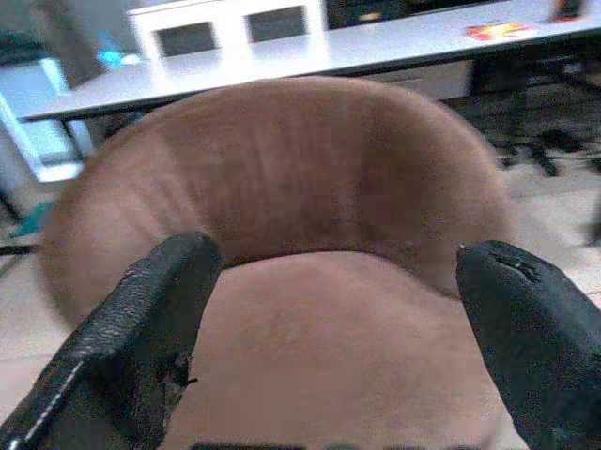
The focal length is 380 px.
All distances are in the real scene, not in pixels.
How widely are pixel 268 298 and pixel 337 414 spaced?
268 mm

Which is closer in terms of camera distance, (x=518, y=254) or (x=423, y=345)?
(x=518, y=254)

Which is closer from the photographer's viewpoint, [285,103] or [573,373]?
[573,373]

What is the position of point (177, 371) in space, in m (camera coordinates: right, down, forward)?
(-0.024, 0.027, 0.071)

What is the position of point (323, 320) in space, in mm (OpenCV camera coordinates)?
(34, 165, 662)

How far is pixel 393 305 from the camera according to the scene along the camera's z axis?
687 mm

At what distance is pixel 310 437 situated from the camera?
0.503 m

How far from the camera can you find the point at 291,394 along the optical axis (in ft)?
1.801

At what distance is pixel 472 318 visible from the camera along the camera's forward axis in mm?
91

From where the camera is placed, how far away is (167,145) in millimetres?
758

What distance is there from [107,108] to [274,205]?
19.47 inches

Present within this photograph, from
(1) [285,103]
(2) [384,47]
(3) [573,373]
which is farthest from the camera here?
(2) [384,47]

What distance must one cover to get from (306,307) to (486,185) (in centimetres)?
37.1

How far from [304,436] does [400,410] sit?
0.444 ft

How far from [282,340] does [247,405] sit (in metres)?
0.119

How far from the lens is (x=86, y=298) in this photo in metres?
0.623

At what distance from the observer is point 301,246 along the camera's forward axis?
0.840 meters

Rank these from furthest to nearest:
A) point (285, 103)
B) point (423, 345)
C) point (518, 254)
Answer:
1. point (285, 103)
2. point (423, 345)
3. point (518, 254)

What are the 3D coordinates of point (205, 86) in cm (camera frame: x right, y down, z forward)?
(-23.3, -32.8, 89.6)

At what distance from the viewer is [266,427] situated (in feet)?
1.696

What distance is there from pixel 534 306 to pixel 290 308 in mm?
643

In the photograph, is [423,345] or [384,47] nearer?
[423,345]

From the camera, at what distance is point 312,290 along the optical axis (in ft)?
2.428
